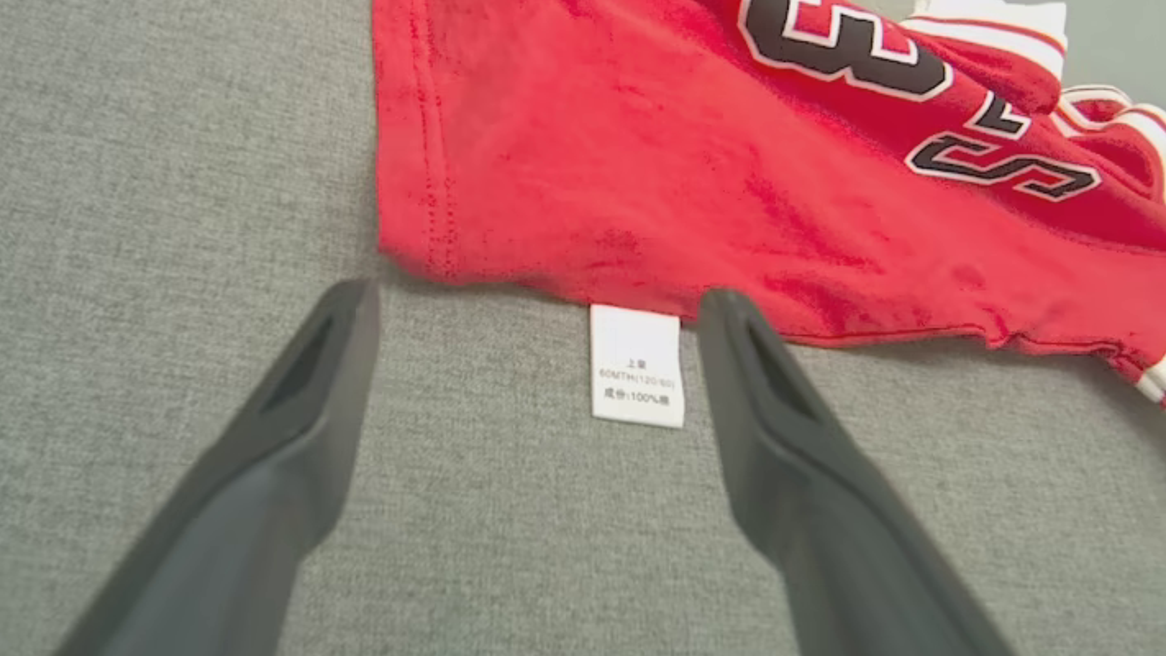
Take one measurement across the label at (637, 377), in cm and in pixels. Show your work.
True size: about 3.0 cm
Edges: (637, 310), (637, 423)
Size in the image = 423 - 310 = 113 px
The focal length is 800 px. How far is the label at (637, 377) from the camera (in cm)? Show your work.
Depth = focal length * true size / size in the image = 800 * 3.0 / 113 = 21.2 cm
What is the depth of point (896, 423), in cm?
23.3
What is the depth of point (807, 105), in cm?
29.8
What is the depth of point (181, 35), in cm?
21.7
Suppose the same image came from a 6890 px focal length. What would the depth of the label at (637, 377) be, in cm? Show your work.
Depth = focal length * true size / size in the image = 6890 * 3.0 / 113 = 182.9 cm
